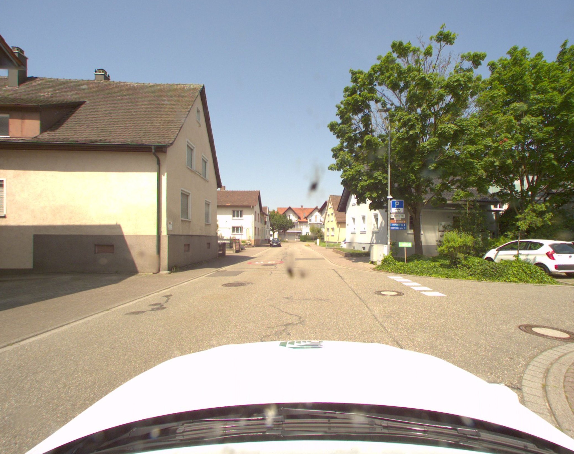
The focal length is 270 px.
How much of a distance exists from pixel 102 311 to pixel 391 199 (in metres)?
13.9

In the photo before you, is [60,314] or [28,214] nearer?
[60,314]

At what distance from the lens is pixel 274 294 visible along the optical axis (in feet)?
24.1

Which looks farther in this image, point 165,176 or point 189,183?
point 189,183

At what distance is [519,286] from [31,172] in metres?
18.9

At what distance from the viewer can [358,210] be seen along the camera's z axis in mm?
25098

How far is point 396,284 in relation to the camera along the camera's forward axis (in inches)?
332

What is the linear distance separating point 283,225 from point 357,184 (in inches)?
2283

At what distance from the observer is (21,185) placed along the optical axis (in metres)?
11.9

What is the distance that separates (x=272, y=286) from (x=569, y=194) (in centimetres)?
2356

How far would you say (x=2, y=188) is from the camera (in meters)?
12.0

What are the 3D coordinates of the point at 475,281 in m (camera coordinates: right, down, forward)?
(6.66, 1.90, 9.17)

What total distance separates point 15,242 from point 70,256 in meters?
2.32

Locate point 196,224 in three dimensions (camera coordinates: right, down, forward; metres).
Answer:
(-5.12, -0.10, 15.66)

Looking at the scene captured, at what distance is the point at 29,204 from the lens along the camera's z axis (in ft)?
38.8

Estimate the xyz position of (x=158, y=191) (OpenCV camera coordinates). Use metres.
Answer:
(-5.41, -1.48, 11.75)

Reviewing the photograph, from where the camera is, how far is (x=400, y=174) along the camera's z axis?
43.9 ft

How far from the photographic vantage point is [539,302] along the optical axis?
5.95 meters

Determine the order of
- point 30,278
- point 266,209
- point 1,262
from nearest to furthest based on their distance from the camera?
point 30,278 → point 1,262 → point 266,209

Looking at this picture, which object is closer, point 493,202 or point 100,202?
point 100,202

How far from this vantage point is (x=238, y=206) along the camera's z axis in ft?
137

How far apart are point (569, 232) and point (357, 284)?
14.4 m

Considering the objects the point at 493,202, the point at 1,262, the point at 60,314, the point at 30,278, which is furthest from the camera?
the point at 493,202
